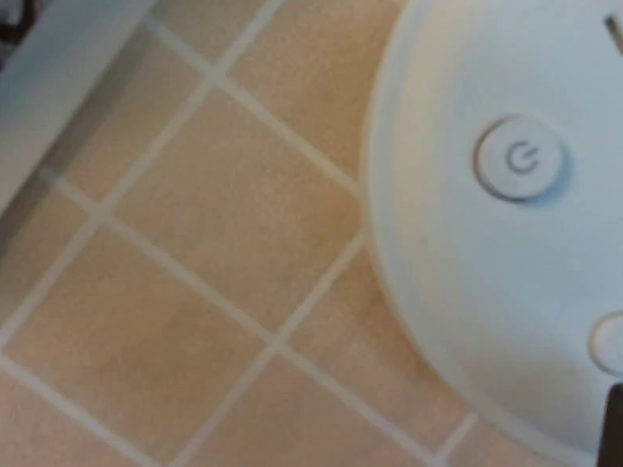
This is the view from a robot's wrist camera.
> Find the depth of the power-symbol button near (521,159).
126 mm.
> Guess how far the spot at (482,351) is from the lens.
132 mm.
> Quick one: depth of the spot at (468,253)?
129 mm.
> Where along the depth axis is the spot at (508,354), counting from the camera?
131 mm.
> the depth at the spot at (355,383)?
162 mm.
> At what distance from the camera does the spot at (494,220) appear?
128 mm.
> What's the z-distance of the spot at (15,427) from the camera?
161 mm.
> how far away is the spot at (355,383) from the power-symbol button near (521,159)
65 mm.
